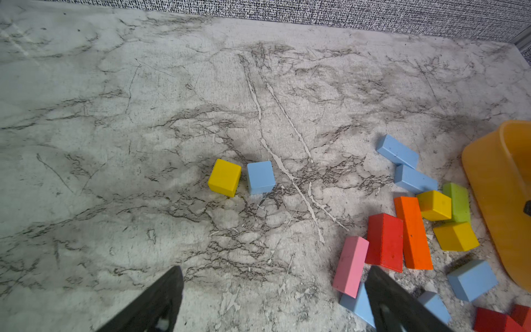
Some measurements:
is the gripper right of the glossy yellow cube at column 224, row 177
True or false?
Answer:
True
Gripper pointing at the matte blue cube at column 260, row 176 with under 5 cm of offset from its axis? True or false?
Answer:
True
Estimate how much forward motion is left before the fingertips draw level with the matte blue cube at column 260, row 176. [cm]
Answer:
12.4 cm
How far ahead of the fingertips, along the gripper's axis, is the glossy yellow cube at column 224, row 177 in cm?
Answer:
11.7 cm
